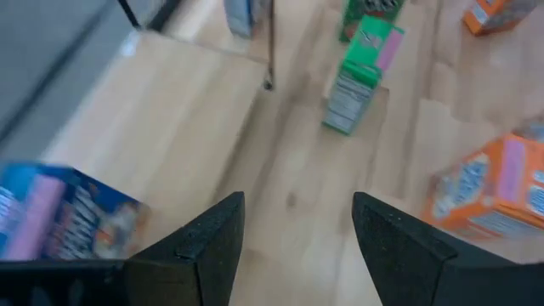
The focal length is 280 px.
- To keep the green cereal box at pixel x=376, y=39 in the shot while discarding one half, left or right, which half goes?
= left
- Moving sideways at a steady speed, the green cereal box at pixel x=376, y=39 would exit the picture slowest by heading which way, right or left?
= left
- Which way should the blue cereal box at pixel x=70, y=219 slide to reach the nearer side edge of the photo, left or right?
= left
